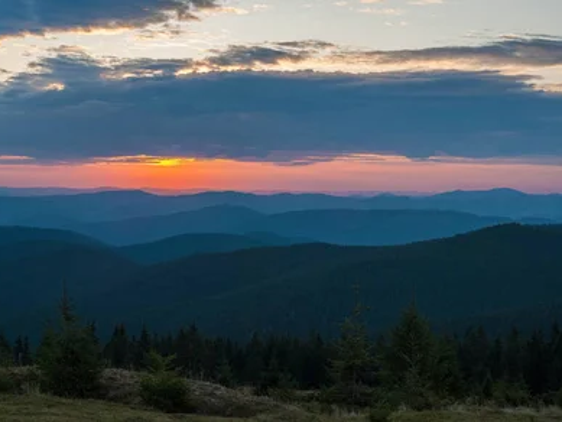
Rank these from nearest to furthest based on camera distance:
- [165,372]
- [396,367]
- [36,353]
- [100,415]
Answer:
[100,415] < [165,372] < [36,353] < [396,367]

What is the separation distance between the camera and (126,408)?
20021mm

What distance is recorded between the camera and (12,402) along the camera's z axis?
748 inches

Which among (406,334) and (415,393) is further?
(406,334)

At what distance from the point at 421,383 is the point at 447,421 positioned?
966 centimetres

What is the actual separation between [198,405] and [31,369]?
296 inches

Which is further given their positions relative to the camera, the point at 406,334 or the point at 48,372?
the point at 406,334

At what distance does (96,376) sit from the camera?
22.7 meters

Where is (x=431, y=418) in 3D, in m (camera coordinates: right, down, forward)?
(4.29, 5.95, 19.87)

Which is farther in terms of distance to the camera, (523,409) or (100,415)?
(523,409)

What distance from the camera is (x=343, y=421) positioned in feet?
62.7

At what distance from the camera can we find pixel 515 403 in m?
28.0

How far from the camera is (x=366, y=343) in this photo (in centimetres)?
2801

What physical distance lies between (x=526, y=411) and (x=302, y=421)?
26.3 ft

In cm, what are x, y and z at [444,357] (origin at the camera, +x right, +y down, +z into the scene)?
(1129, 1020, 4824)

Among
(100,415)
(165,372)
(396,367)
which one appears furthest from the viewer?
(396,367)

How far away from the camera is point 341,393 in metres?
26.4

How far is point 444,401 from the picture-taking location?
26246 millimetres

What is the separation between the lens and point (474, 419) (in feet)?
64.4

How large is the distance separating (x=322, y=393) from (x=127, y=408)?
31.5 feet

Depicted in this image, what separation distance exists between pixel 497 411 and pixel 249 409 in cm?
804

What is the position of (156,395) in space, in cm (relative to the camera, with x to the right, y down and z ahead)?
(-387, 574, 2090)

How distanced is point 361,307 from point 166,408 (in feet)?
35.9
